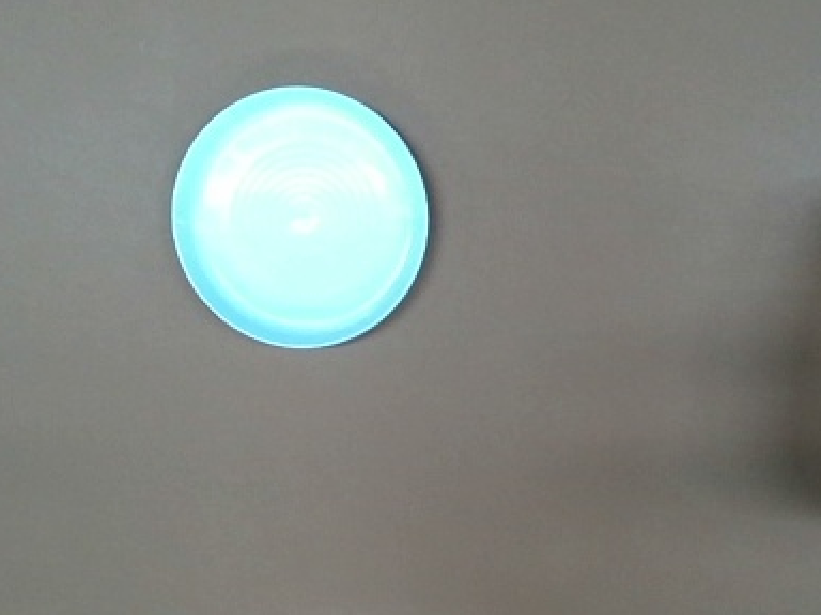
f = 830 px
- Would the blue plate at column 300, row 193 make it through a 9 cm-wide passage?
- No
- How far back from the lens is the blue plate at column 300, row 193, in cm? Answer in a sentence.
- Judging by eye, the blue plate at column 300, row 193 is 59.6 cm from the camera.
